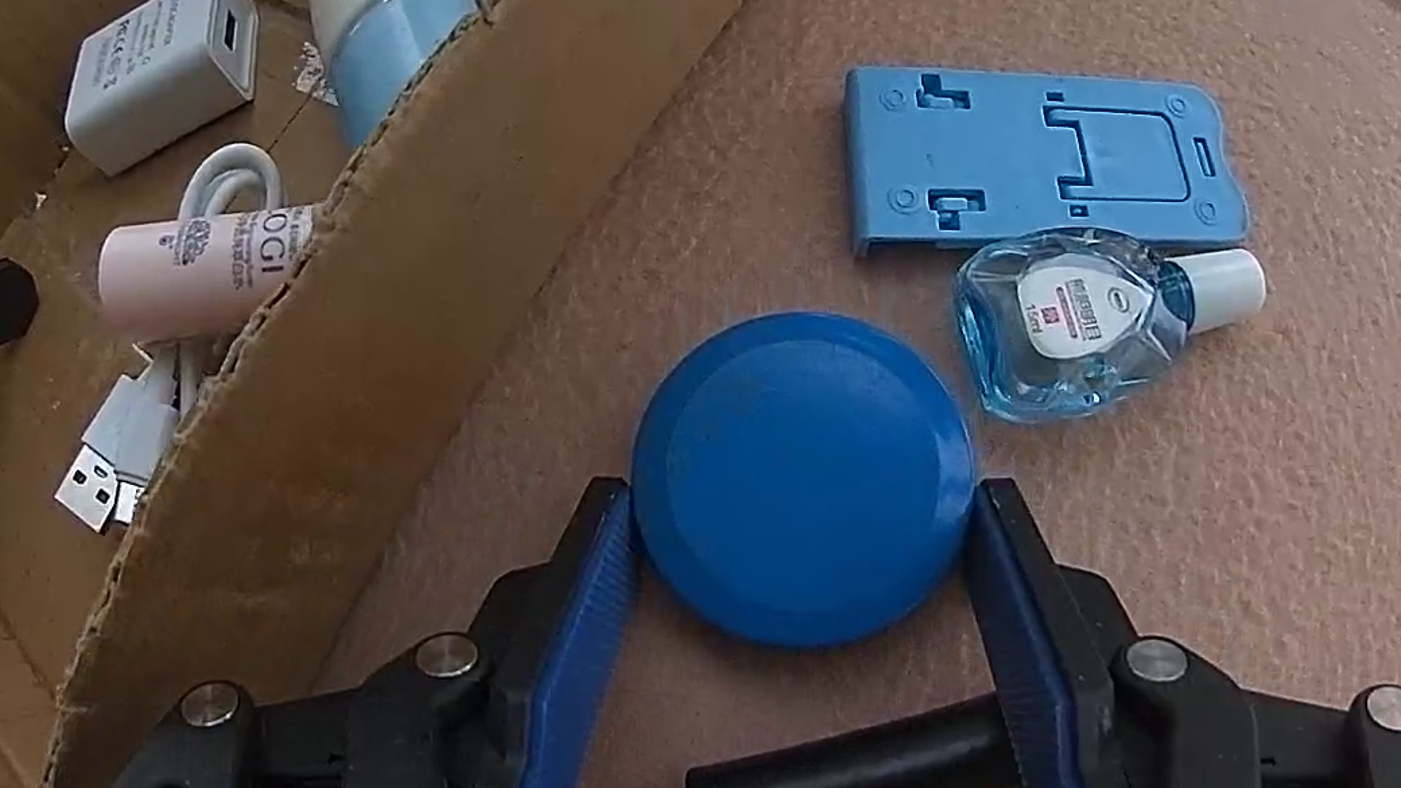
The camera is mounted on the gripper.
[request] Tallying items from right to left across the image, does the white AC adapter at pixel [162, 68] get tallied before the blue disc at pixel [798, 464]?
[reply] No.
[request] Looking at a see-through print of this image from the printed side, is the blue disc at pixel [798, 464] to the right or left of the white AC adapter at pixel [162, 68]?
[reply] Right.
